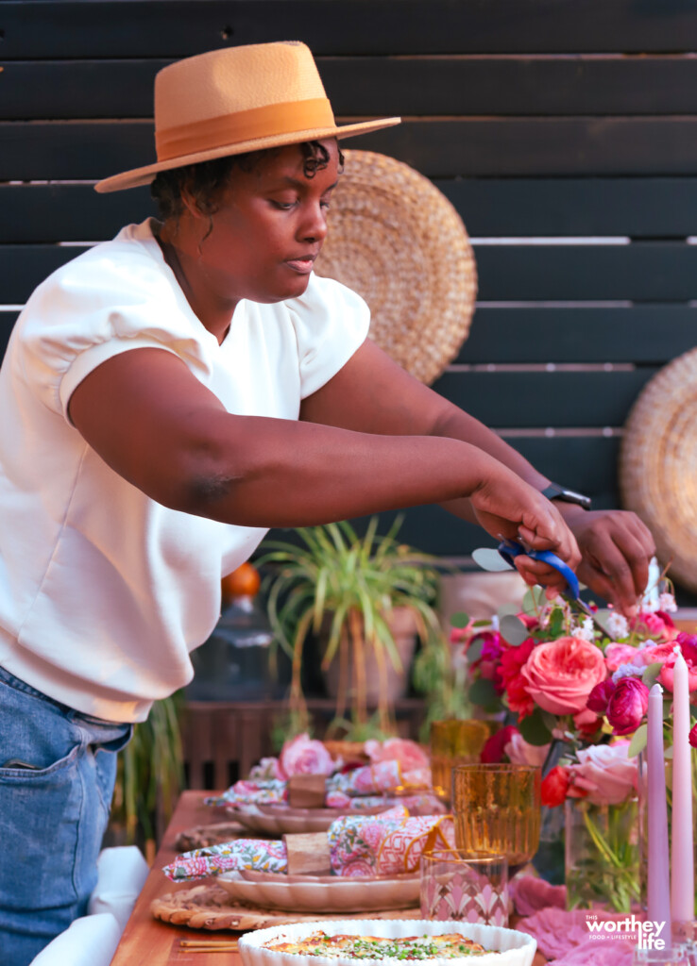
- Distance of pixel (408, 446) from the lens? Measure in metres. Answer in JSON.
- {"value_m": 1.50}
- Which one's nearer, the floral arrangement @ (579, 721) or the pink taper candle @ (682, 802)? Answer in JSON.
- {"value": "pink taper candle"}
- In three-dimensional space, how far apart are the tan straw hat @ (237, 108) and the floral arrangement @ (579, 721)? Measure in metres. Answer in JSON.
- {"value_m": 0.73}
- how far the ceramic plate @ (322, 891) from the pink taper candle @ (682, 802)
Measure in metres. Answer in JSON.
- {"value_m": 0.45}
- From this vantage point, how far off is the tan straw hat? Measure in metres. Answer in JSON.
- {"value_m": 1.63}
